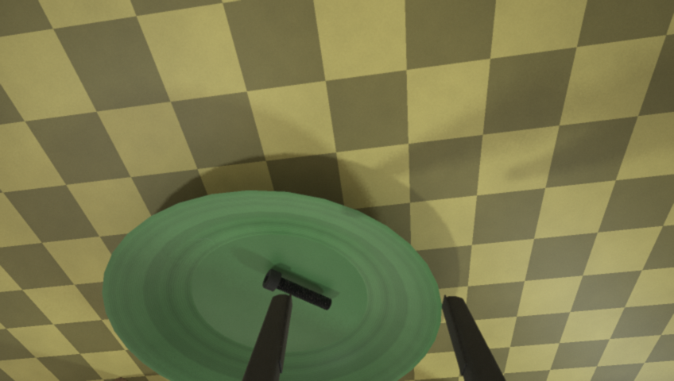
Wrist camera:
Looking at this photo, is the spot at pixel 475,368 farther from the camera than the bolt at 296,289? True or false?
false
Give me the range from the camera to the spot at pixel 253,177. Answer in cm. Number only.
19.0
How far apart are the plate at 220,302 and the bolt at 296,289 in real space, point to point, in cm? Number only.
5.8
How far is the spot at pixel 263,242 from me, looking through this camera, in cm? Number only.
21.0
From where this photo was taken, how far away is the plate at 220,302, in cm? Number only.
23.9
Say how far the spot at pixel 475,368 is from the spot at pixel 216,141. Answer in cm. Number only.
14.7
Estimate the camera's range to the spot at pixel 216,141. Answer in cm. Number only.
17.8
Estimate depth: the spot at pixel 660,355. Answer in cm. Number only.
28.1
